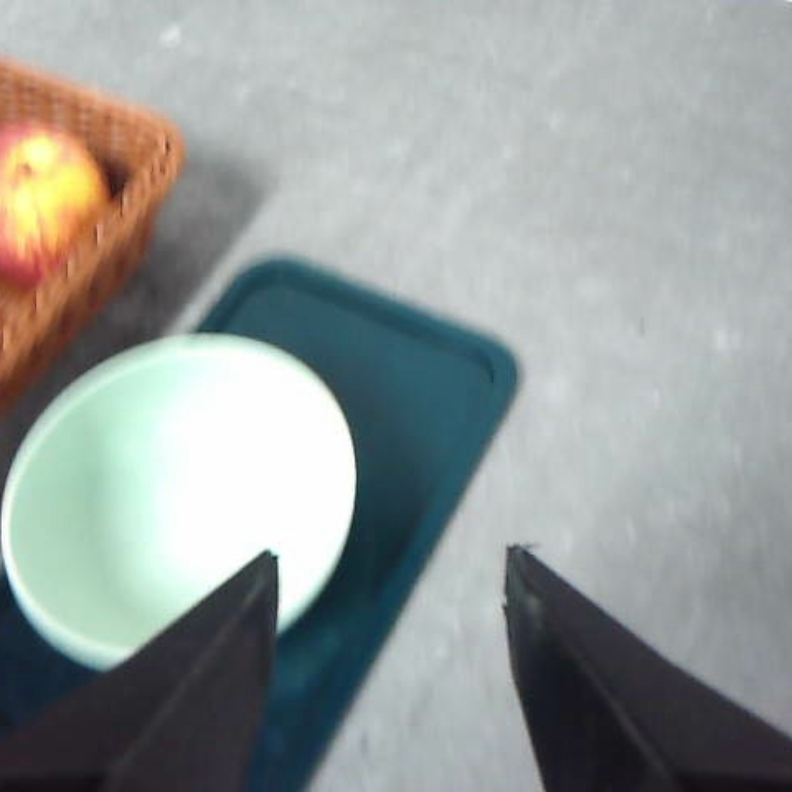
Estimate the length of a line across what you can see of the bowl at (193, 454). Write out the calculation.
True size ≈ 13.4 cm
Edges: (2, 530), (353, 457)
Apparent size = sqrt((353 - 2)^2 + (530 - 457)^2) = 359 px
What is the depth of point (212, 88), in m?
0.49
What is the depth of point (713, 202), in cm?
42.1
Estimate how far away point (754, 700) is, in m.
0.30
